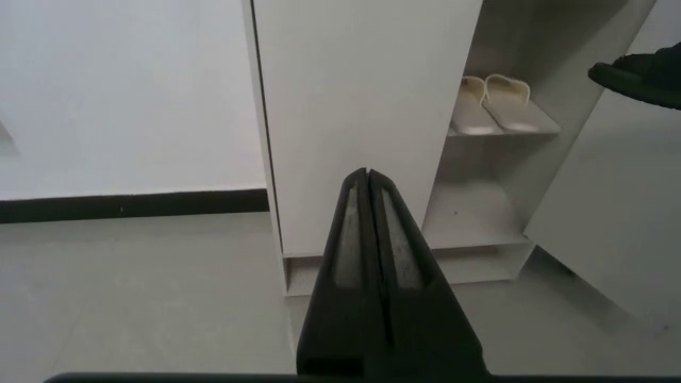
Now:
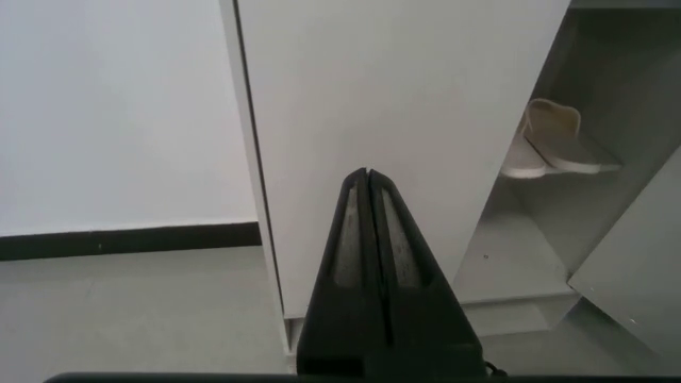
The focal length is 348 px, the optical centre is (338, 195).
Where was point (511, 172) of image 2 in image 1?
[467, 130]
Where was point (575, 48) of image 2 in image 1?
[527, 34]
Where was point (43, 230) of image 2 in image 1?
[74, 194]
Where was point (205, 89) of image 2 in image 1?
[219, 68]
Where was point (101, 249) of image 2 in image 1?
[123, 212]
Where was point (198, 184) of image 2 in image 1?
[210, 153]
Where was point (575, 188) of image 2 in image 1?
[529, 152]
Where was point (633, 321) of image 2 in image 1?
[571, 257]
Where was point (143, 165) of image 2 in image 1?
[163, 134]
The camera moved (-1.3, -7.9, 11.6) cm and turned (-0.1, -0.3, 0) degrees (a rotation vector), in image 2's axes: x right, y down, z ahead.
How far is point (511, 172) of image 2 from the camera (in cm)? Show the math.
In image 1: (467, 130)
Lens distortion: small
Corrected for the turn = (467, 130) rotated by (0.1, 0.3, 0) degrees = (469, 129)
Shift in y = 129 - 172 = -43 px
Pixels from centre = 129 - 195 = -66 px
Depth = (focal length * move down - pixels from centre * move ahead) / shift = (348 * (-7.9) - (-66) * 11.6) / (-43) = (-2749.2 - (-765.6)) / (-43) = -1983.6 / (-43) = 46.1 cm
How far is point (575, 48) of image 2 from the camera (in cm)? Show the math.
In image 1: (527, 34)
Lens distortion: small
Corrected for the turn = (527, 34) rotated by (0.1, 0.3, 0) degrees = (530, 33)
Shift in x = 530 - 575 = -45 px
Pixels from centre = 530 - 338 = 192 px
Depth = (focal length * move right - pixels from centre * move ahead) / shift = (348 * (-1.3) - 192 * 11.6) / (-45) = (-452.4 - 2227.2) / (-45) = -2679.6 / (-45) = 59.5 cm
